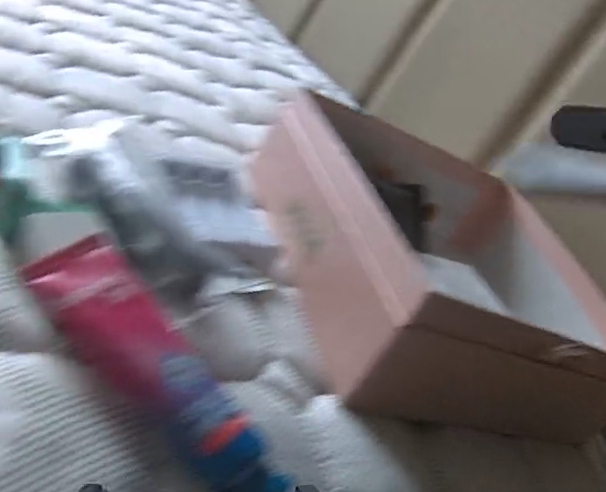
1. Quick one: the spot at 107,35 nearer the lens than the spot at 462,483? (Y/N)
N
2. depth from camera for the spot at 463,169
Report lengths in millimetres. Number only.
462
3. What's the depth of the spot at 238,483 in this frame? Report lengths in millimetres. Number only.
206
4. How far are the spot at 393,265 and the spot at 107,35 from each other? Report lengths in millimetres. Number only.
372
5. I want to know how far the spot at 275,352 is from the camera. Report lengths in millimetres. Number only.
283
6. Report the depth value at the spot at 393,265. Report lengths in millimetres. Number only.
270
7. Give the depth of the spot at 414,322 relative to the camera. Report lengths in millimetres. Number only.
255
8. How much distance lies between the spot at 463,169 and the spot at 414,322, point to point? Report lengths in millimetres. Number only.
235
